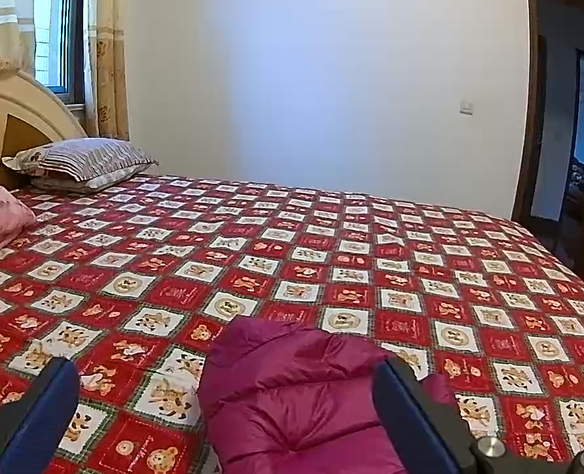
<question>closer to camera: the point at <319, 380> or the point at <259, 280>?</question>
<answer>the point at <319, 380></answer>
<question>closer to camera: the point at <329, 203> or the point at <79, 283>?</question>
<answer>the point at <79, 283></answer>
<question>closer to camera: the point at <382, 102> or the point at <2, 227>?</question>
<answer>the point at <2, 227></answer>
